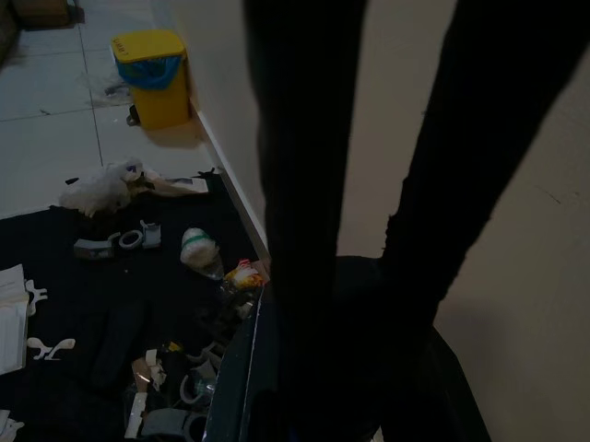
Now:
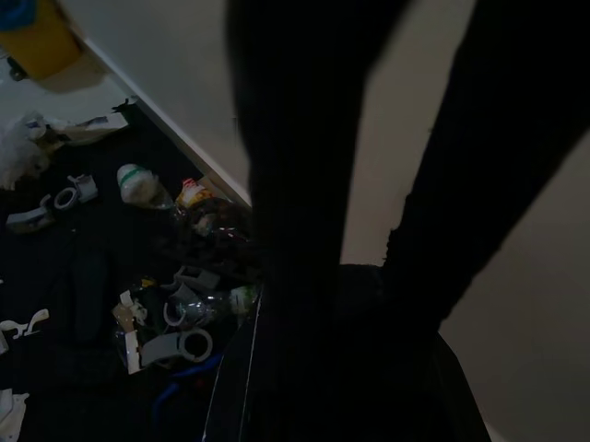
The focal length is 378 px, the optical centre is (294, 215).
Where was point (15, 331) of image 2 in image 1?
[38, 351]
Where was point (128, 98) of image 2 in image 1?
[215, 167]
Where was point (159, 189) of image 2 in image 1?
[215, 259]
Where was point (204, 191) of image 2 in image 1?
[256, 276]
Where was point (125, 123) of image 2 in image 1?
[206, 190]
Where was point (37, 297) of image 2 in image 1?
[70, 325]
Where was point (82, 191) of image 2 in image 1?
[147, 237]
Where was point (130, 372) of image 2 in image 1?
[126, 436]
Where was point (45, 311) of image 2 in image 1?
[72, 341]
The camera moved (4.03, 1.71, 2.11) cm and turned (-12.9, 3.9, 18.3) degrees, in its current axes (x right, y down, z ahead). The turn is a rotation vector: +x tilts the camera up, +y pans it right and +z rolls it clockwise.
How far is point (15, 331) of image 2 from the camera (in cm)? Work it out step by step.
Match in image 1: (38, 351)
Lens distortion: small
Without the rotation = (38, 351) rotated by (12.9, -3.9, -18.3) degrees = (62, 339)
Parallax in x = 62 - 15 = 47 px
Pixels from centre = 62 - 294 = -232 px
Depth = (focal length · move right - pixels from centre · move ahead) / parallax = (378 · 4.03 - (-232) · 2.11) / 47 = (1523.34 - (-489.52)) / 47 = 2012.86 / 47 = 42.8 cm
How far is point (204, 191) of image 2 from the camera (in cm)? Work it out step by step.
Match in image 1: (256, 276)
Lens distortion: small
Without the rotation = (256, 276) rotated by (12.9, -3.9, -18.3) degrees = (238, 205)
Parallax in x = 238 - 204 = 34 px
Pixels from centre = 238 - 294 = -56 px
Depth = (focal length · move right - pixels from centre · move ahead) / parallax = (378 · 4.03 - (-56) · 2.11) / 34 = (1523.34 - (-118.16)) / 34 = 1641.5 / 34 = 48.3 cm
